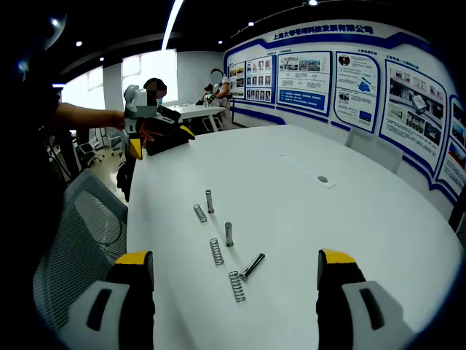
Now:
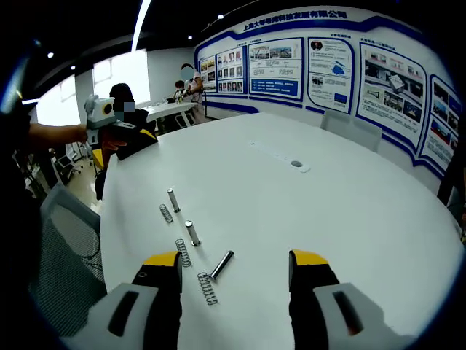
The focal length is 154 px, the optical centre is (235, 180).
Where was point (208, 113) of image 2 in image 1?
[235, 119]
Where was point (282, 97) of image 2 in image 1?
[308, 110]
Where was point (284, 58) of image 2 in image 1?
[312, 71]
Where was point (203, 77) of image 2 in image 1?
[232, 83]
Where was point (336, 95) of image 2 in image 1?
[361, 112]
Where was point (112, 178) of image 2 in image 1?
[141, 171]
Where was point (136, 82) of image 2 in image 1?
[167, 80]
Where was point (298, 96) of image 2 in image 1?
[324, 111]
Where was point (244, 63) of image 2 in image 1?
[273, 72]
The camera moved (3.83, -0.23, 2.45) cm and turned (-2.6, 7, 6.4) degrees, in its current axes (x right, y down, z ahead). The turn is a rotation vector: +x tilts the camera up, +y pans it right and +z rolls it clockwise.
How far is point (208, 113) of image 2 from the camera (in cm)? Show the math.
In image 1: (235, 119)
Lens distortion: too large to triangulate
Estimated depth ≈ 415.9 cm
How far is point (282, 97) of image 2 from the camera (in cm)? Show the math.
In image 1: (308, 110)
Lens distortion: too large to triangulate
Estimated depth ≈ 215.8 cm
